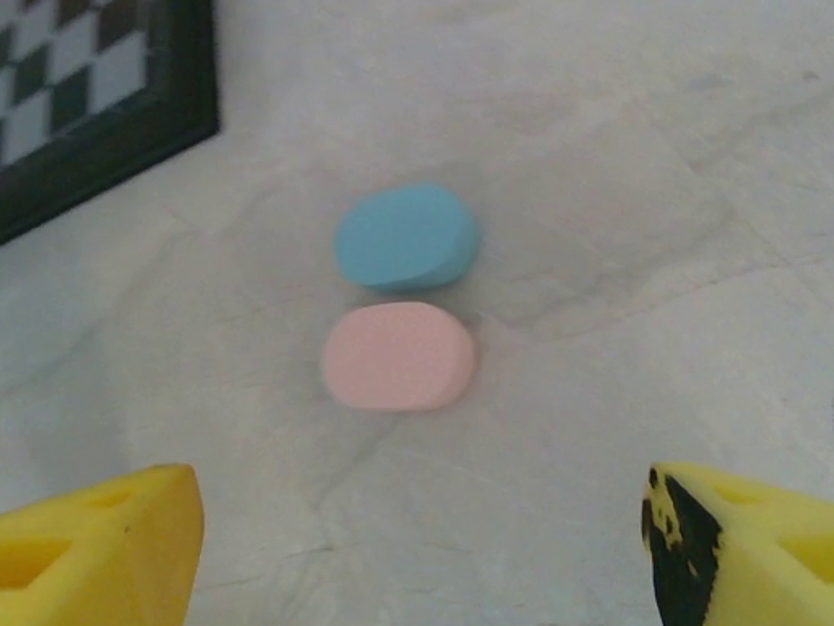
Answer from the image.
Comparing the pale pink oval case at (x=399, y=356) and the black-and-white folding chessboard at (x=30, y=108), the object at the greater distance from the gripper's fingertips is the black-and-white folding chessboard.
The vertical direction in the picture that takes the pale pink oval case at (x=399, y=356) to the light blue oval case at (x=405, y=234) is up.
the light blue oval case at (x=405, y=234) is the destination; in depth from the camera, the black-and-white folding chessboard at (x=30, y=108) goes closer
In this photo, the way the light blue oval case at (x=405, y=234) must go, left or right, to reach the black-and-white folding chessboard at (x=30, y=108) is left.
